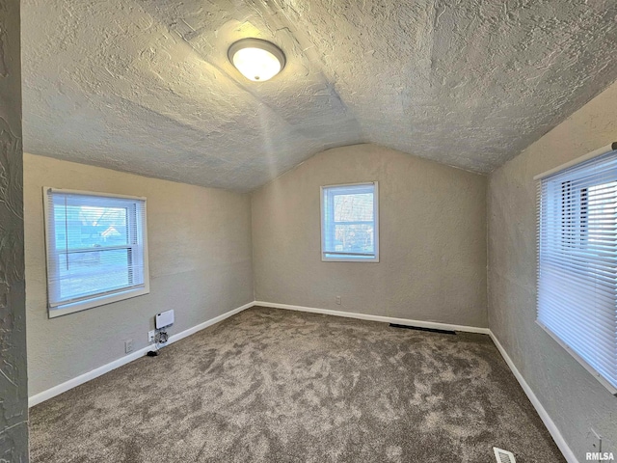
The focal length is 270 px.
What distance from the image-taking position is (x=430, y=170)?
3.51m

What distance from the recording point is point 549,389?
69.4 inches

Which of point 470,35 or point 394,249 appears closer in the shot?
point 470,35

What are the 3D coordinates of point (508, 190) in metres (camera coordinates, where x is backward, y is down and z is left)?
(-2.52, -0.39, -1.90)

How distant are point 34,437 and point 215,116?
2.60 meters

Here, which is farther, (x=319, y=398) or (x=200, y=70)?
(x=319, y=398)

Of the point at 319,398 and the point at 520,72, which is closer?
the point at 520,72

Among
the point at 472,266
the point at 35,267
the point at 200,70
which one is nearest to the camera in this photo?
the point at 200,70

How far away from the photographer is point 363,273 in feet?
12.8

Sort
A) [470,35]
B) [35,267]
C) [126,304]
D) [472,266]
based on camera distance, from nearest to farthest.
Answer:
[470,35] → [35,267] → [126,304] → [472,266]

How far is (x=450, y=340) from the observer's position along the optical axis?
3127 millimetres

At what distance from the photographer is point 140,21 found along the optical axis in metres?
1.31

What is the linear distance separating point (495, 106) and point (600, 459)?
1.93 meters

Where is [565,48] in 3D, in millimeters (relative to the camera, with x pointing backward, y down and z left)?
(-1071, -737, -1036)

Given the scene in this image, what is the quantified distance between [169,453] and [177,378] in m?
0.88

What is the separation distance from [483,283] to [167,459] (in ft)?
11.9

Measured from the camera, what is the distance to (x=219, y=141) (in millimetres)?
2650

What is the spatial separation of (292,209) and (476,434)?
132 inches

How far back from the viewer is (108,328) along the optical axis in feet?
8.57

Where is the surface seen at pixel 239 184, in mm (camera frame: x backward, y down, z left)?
(-4062, -715, 1054)

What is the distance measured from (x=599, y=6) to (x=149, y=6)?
70.0 inches

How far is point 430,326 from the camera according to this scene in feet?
11.6

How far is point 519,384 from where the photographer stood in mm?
2236
